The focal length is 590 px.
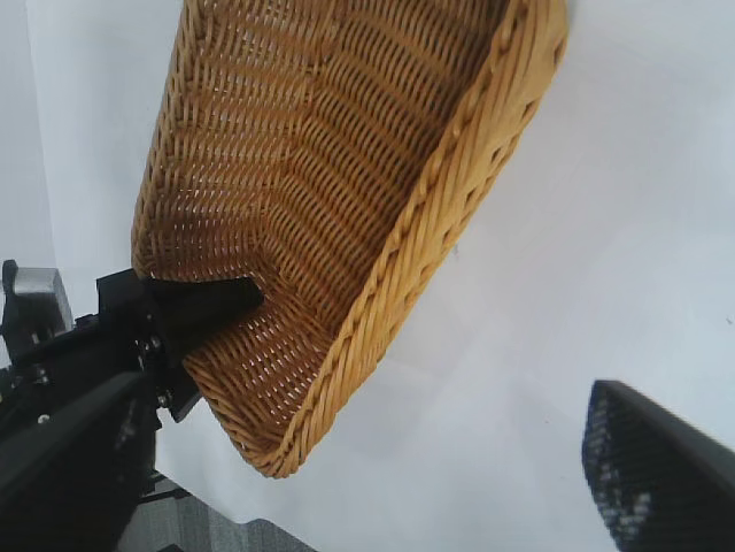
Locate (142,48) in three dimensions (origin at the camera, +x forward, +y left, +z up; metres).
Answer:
(0.485, 0.186, 0.175)

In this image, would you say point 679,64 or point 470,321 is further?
point 470,321

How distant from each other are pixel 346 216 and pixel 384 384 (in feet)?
0.333

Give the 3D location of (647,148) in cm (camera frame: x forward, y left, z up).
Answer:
(23.9, -11.1, 4.6)

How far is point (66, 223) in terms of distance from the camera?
2.049ft

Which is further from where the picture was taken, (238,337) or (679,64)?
(238,337)

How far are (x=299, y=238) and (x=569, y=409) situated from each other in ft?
0.621

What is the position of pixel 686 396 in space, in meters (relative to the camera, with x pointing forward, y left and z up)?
(0.238, -0.126, -0.053)

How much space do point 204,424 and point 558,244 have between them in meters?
0.343

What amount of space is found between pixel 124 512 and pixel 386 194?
237 millimetres

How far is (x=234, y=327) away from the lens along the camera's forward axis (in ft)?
1.158

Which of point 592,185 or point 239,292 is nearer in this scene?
point 592,185

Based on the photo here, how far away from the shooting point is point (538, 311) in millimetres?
277

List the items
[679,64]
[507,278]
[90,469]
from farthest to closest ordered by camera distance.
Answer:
[507,278] > [679,64] > [90,469]

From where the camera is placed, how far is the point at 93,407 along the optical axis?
0.326ft

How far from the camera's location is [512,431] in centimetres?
29.3

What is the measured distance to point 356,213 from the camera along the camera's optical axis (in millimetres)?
340

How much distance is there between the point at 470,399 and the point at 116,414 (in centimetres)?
23.0

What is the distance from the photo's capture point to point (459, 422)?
314mm

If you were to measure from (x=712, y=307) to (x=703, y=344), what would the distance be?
0.60 inches

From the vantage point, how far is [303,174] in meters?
0.364

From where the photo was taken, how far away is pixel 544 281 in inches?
10.76

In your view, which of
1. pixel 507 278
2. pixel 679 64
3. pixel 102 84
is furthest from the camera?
pixel 102 84
